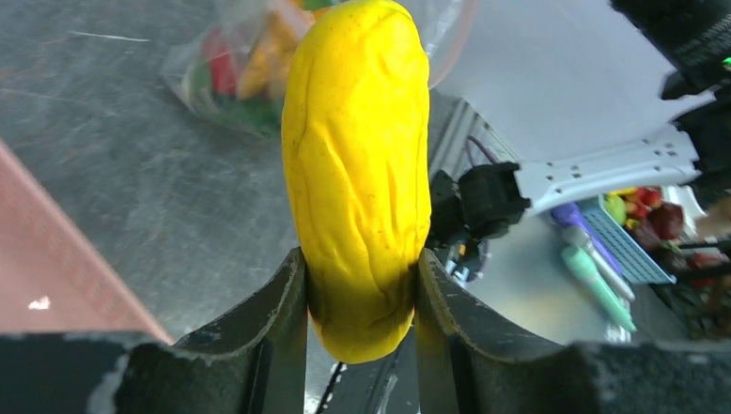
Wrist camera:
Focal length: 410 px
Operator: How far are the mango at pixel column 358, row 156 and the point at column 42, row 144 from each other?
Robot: 36.1 centimetres
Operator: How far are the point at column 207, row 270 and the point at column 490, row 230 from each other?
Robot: 32.2 centimetres
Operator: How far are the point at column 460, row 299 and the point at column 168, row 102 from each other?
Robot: 42.1 centimetres
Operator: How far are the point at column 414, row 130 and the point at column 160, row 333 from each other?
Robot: 24.3 centimetres
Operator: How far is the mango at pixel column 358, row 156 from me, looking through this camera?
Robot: 10.9 centimetres
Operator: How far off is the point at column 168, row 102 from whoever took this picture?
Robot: 42.2 centimetres
